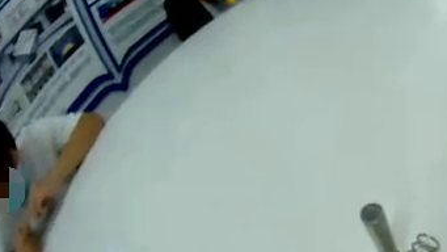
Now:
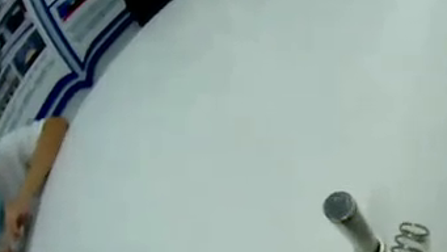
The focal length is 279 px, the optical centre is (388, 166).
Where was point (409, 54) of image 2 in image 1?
[435, 92]
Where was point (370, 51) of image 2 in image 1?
[401, 88]
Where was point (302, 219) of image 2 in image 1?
[333, 227]
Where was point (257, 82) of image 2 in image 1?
[298, 106]
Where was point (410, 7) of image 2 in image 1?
[439, 48]
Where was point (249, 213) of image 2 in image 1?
[286, 218]
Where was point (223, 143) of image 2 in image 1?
[264, 157]
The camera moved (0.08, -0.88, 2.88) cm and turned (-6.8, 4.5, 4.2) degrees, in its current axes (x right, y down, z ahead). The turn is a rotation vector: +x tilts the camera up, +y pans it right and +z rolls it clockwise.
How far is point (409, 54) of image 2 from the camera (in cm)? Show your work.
Match in image 1: (435, 92)
Lens distortion: too large to triangulate
Depth ≈ 22.7 cm
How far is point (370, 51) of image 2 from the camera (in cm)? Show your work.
Match in image 1: (401, 88)
Lens distortion: too large to triangulate
Depth ≈ 23.6 cm
